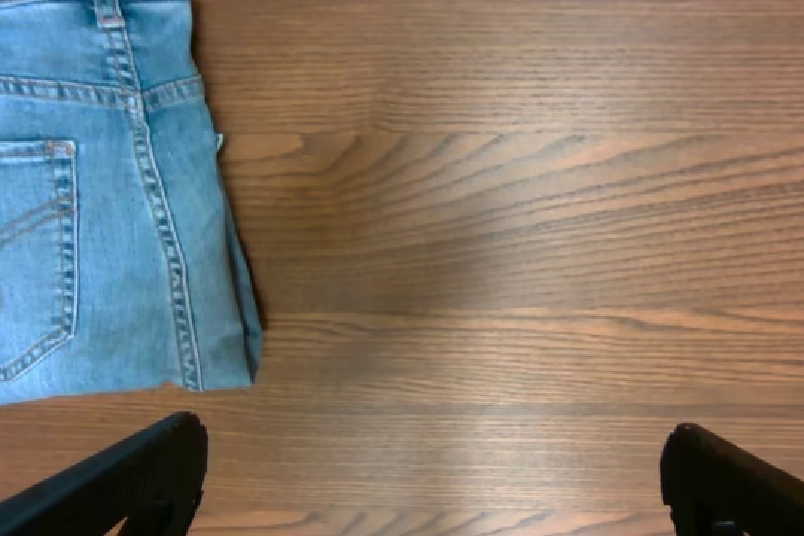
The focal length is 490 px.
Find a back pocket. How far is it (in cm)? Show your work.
Position in the image: (17, 173)
Edge pixels: (18, 142), (18, 375)
Apparent size = 375 − 142 = 233 px
True size ≈ 14.1 cm
Distance from the camera = focal length × true size / apparent size = 490 × 14.1 / 233 = 29.7 cm
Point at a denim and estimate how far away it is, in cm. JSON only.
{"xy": [106, 298], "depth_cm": 29.0}
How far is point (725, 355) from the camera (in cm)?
34.6
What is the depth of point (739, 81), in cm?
31.0
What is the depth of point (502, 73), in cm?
31.1
